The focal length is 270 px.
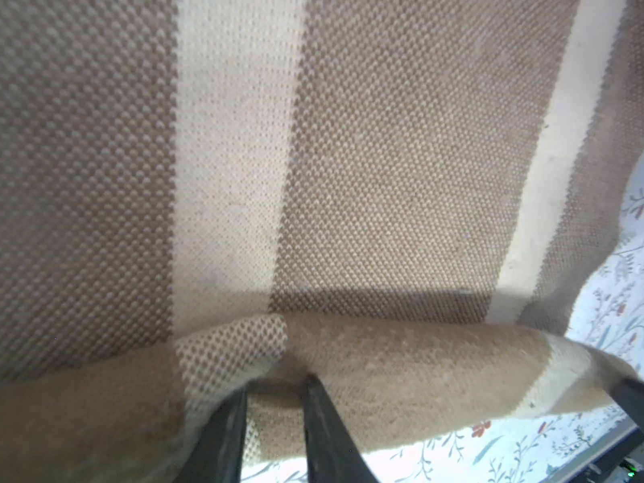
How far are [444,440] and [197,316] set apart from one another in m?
0.187

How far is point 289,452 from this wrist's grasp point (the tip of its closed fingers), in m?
0.025

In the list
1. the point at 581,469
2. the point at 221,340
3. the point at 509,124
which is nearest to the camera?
the point at 221,340

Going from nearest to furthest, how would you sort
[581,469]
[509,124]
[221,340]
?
1. [221,340]
2. [509,124]
3. [581,469]

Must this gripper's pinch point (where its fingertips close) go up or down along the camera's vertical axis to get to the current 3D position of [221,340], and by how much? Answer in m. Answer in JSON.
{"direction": "up", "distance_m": 0.022}

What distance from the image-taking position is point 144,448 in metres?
0.065

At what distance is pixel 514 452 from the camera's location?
9.66 inches

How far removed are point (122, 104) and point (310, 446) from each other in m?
0.098

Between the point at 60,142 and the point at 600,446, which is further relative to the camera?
the point at 600,446

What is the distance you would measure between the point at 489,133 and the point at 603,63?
5.8cm

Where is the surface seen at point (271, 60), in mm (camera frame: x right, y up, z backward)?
(-13, 43, -67)

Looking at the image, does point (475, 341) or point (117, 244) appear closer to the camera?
point (117, 244)

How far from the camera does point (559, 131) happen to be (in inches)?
4.68

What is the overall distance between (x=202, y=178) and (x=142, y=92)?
0.073 feet

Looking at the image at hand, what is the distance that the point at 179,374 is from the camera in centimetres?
6.9

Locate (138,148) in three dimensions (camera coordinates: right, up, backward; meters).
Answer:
(-0.045, 0.021, -0.059)

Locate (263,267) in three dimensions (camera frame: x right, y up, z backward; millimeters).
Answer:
(-19, -8, -84)

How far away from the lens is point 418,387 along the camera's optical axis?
4.51 inches

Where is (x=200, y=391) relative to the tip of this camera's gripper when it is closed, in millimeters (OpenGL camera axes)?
(-20, 11, 23)

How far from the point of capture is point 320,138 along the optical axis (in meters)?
0.078

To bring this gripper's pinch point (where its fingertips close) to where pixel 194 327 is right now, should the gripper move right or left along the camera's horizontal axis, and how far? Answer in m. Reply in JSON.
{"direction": "left", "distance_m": 0.026}

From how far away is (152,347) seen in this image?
7.4 cm

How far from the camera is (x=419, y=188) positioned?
0.097 m

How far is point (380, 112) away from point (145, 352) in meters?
0.095

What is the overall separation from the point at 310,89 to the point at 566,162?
0.378 ft

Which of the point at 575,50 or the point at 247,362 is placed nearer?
the point at 247,362

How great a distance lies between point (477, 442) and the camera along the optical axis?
0.693ft
